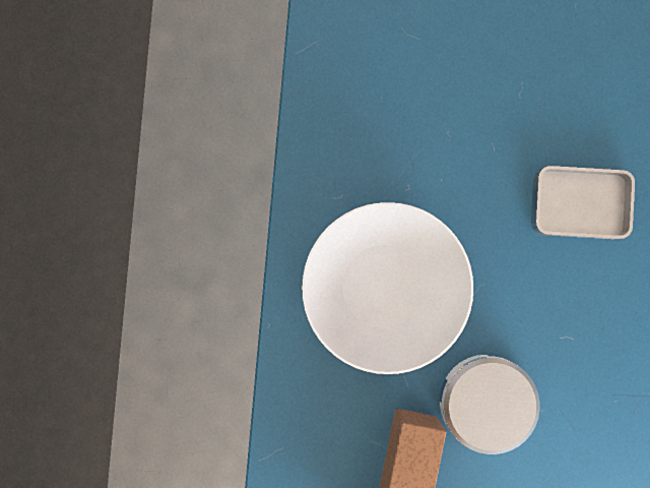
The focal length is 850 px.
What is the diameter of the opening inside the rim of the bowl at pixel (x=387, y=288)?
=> 14.3 cm
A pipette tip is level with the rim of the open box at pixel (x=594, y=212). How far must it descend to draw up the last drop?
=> 1.7 cm
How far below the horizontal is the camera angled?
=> 89 deg
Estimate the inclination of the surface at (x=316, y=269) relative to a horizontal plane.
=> 60 deg
